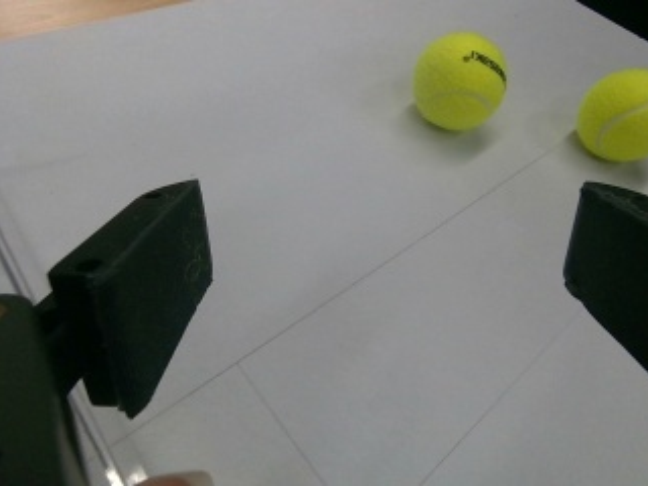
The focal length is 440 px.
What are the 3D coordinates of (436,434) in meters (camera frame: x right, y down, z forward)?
(0.051, 0.086, 0.194)

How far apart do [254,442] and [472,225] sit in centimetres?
17.7

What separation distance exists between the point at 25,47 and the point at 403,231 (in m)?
0.301

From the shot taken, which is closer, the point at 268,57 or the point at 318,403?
the point at 318,403

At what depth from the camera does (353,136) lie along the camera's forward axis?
308mm

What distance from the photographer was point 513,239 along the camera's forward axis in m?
0.268

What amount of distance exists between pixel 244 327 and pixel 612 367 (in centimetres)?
19.6

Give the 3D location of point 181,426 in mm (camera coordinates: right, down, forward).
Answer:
(-58, 75, 184)

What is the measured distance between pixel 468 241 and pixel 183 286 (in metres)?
0.208

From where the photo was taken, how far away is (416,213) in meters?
0.271

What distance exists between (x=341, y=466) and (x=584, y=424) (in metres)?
0.122

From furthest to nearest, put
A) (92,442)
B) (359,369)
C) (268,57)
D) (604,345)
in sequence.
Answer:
(268,57) > (604,345) > (359,369) > (92,442)

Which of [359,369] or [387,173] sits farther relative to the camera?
[387,173]

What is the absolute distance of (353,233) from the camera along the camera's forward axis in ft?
0.837

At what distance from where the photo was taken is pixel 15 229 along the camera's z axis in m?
0.236

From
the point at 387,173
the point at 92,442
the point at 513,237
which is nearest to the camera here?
the point at 92,442

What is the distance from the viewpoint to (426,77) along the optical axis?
0.292 m

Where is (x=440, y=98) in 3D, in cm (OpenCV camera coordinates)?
(7.9, -9.8, 28.9)

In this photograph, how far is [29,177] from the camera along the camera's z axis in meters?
0.257

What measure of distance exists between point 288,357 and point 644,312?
0.515 feet

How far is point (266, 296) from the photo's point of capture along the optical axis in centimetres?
22.4

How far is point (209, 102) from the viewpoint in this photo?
0.313m

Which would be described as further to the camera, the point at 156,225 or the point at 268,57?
the point at 268,57
